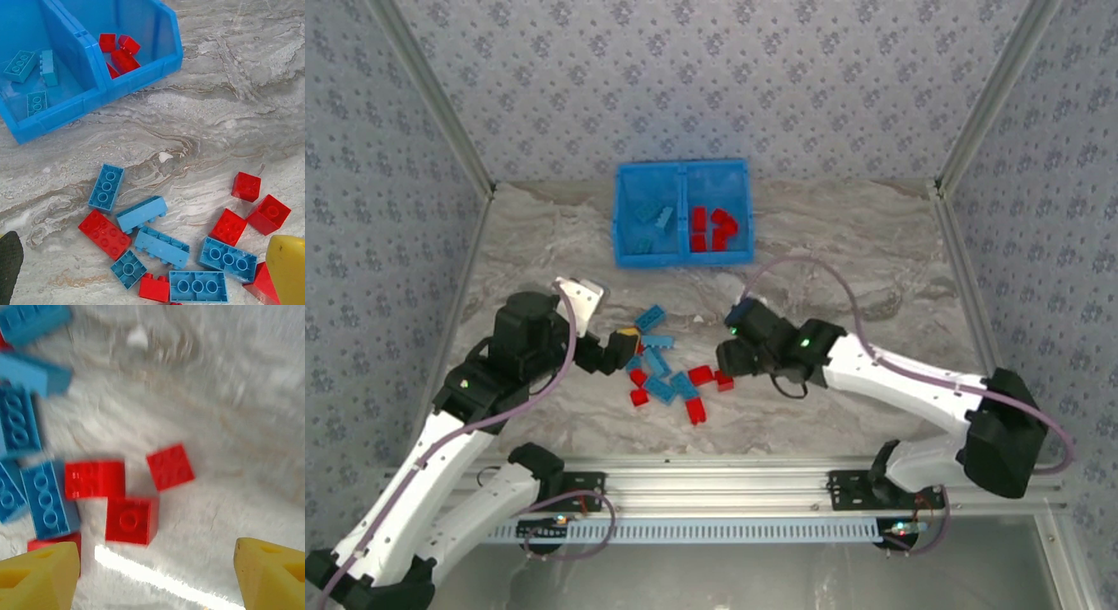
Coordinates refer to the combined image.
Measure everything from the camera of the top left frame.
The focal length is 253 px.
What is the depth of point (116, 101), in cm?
44.8
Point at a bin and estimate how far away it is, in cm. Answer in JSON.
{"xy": [87, 58], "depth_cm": 36.1}
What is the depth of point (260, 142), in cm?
40.8
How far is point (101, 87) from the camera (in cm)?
38.2
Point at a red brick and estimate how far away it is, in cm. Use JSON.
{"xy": [103, 233], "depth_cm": 31.1}
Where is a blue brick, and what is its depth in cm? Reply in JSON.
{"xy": [162, 246], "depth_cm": 29.0}
